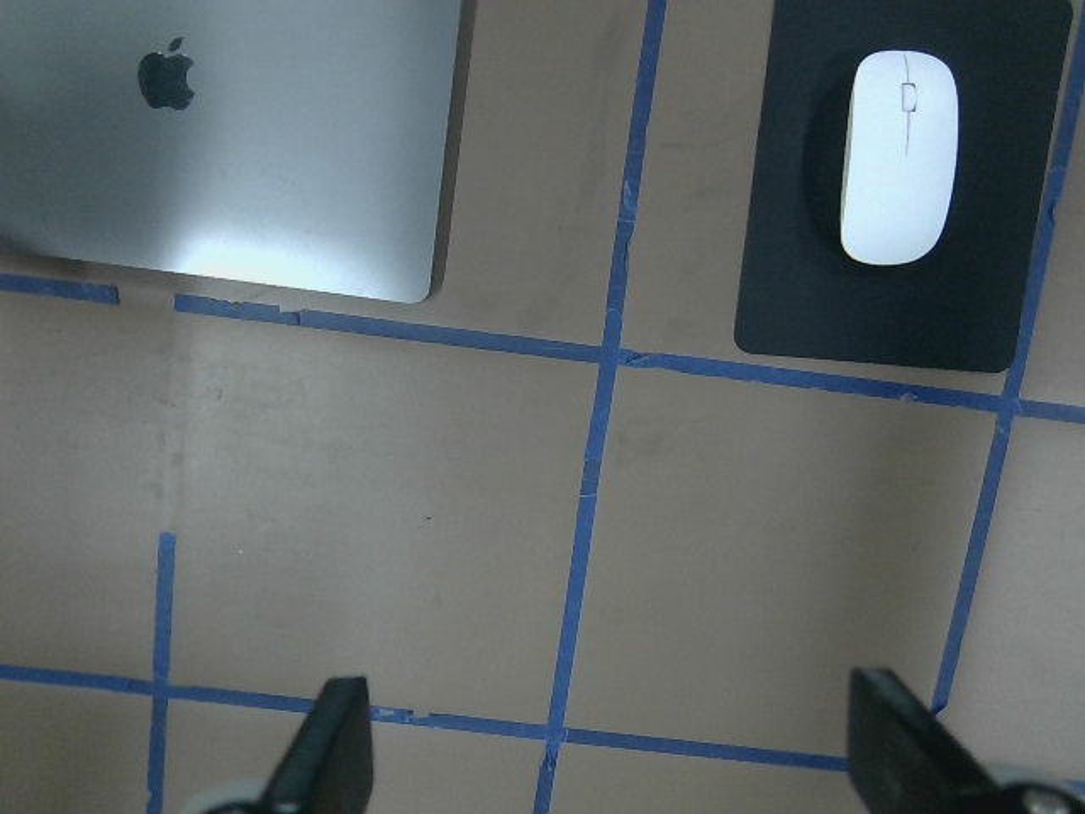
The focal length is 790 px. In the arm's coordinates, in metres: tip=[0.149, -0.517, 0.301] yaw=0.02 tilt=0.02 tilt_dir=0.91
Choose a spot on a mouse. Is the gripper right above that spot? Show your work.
Mouse: at (902, 117)
Going straight down, the gripper lands at: (562, 454)
Offset right in the picture: about 0.184 m
Offset up in the picture: about 0.180 m
Picture right, in the arm's axes = (cos(yaw), sin(yaw)) = (cos(0.02), sin(0.02)) = (1.000, 0.020)
Picture up, in the arm's axes = (-sin(yaw), cos(yaw)) = (-0.020, 1.000)
Move = offset right * picture right + offset up * picture up = 0.184 * (1.000, 0.020) + 0.180 * (-0.020, 1.000) = (0.180, 0.184) m
New position = tip + move = (0.149, -0.517) + (0.180, 0.184) = (0.329, -0.333) m
Distance to move = sqrt(0.180^2 + 0.184^2) = 0.257 m
Lined up (within 0.02 m)? 0.257 >= 0.02, so no
